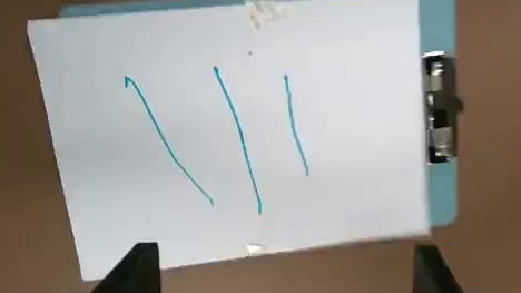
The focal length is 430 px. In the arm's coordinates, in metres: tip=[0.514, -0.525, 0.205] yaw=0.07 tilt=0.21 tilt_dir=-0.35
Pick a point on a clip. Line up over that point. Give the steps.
Clip: pixel (439, 108)
Going straight down, the gripper lands at: (258, 121)
Error right in the picture ~ 0.157 m
Error up in the picture ~ 0.004 m
Picture right, in the arm's axes = (cos(yaw), sin(yaw)) = (cos(0.07), sin(0.07)) = (0.998, 0.070)
Picture up, in the arm's axes = (-sin(yaw), cos(yaw)) = (-0.070, 0.998)
Move = error right * picture right + error up * picture up = 0.157 * (0.998, 0.070) + 0.004 * (-0.070, 0.998) = (0.156, 0.015) m
New position = tip + move = (0.514, -0.525) + (0.156, 0.015) = (0.670, -0.510) m
Distance to move = sqrt(0.156**2 + 0.015**2) = 0.157 m
Already lined up (within 0.02 m)? 0.157 >= 0.02, so no
